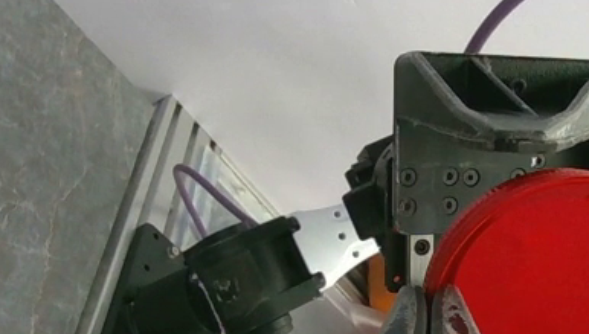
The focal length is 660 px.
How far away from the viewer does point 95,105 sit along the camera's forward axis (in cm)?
65.7

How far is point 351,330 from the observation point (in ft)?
3.01

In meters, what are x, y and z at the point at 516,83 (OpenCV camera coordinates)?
(0.074, -0.028, 0.212)

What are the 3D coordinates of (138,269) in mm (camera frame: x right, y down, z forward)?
(-124, 85, 575)

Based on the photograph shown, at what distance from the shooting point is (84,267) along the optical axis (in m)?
0.54

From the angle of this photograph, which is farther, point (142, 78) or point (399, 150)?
point (142, 78)

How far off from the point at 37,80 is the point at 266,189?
327 mm

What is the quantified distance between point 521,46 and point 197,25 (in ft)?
1.16

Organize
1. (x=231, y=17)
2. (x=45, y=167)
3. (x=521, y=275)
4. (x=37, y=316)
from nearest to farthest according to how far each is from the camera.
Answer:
1. (x=521, y=275)
2. (x=37, y=316)
3. (x=45, y=167)
4. (x=231, y=17)

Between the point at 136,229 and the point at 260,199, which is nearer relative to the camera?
the point at 136,229

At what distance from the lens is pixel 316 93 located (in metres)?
0.78

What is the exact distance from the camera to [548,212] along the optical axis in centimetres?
13.6

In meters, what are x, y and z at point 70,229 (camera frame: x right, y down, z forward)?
(-0.166, 0.049, 0.550)

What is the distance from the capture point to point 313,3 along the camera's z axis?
71.5 cm

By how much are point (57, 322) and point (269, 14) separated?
1.247ft

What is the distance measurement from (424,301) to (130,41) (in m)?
0.65

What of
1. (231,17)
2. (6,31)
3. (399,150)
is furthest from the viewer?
(231,17)

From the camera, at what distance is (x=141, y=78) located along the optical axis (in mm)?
754

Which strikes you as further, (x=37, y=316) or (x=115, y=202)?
(x=115, y=202)

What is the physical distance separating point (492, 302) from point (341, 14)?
2.005ft

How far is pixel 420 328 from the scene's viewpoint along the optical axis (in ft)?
0.36

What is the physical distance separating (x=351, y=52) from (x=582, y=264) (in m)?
0.63

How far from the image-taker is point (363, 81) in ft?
2.52
